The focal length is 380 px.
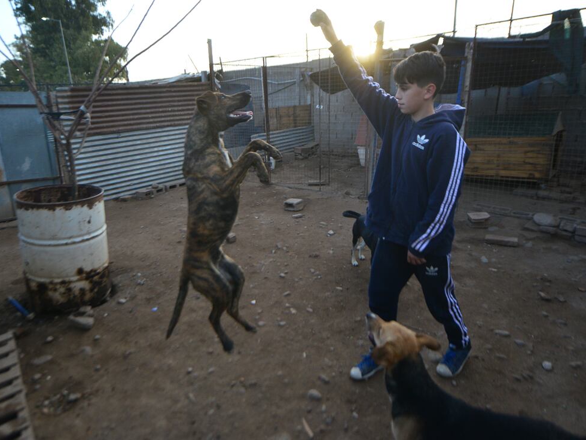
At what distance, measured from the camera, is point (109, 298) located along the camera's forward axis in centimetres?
425

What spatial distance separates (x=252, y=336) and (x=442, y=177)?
2.24 metres

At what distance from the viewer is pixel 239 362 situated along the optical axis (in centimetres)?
314

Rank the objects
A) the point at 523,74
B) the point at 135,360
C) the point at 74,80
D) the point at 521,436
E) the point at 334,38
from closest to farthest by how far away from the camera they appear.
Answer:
the point at 521,436, the point at 334,38, the point at 135,360, the point at 523,74, the point at 74,80

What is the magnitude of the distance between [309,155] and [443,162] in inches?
422

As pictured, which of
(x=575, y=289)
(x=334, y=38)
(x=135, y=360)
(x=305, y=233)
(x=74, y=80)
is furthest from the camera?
(x=74, y=80)

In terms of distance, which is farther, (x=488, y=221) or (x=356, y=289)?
(x=488, y=221)

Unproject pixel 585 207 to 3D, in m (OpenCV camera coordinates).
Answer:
(5.43, -0.23, 7.13)

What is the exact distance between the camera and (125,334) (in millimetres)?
3553

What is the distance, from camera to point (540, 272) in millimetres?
4686

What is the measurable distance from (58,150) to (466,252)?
7714 mm

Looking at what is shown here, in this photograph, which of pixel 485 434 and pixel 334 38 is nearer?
pixel 485 434

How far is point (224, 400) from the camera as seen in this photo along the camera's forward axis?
2737 mm

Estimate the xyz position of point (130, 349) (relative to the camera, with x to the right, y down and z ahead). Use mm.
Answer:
(-1438, 1144, 3333)

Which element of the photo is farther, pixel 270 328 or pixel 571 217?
pixel 571 217

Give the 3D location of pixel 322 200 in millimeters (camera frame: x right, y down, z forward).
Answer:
(623, -416, 8007)

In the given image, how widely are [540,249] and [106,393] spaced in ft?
18.3

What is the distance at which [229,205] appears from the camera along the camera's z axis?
2.22 m

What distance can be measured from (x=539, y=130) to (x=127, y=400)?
9.26 metres

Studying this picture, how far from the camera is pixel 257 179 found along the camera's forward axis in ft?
32.4

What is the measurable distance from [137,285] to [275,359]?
2.20 m

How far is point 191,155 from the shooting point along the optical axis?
2.18 m

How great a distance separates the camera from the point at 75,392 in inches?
112
